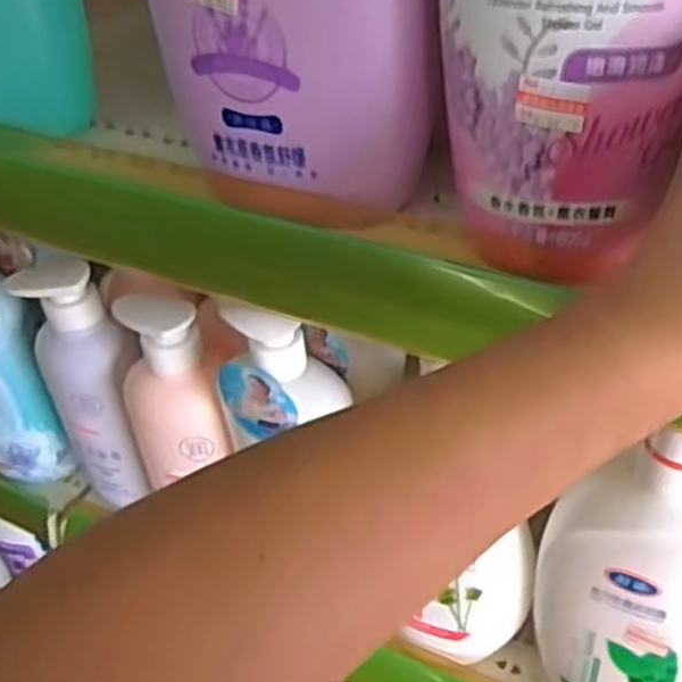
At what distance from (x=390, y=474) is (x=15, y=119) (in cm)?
31.4

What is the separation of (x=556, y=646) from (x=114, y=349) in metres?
0.34

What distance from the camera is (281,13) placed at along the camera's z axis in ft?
1.01

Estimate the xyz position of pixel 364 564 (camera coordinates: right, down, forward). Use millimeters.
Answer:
(6, 57, 210)

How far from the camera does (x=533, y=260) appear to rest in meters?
0.31

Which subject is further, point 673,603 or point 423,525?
point 673,603

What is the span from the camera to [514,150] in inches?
11.34

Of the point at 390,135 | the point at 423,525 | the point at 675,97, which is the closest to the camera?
the point at 423,525

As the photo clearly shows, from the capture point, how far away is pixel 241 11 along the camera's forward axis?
311mm

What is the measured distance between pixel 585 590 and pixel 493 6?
0.978ft

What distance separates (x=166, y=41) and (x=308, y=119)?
67 mm

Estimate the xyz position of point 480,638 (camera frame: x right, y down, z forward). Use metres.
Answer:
(0.088, 0.187, 0.511)

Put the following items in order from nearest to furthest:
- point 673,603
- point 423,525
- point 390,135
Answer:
1. point 423,525
2. point 390,135
3. point 673,603

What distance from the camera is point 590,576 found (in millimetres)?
423

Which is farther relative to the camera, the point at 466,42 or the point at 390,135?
the point at 390,135

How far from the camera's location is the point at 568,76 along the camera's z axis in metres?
0.27

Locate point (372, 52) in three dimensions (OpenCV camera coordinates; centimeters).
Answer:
(1.2, -10.4, 31.3)

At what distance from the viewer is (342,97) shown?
322 millimetres

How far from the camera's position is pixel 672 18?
25.5cm

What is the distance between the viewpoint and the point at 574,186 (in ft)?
0.94

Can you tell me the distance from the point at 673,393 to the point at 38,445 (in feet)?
1.91

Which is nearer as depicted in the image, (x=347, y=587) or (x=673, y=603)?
(x=347, y=587)

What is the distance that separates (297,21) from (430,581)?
0.20 m
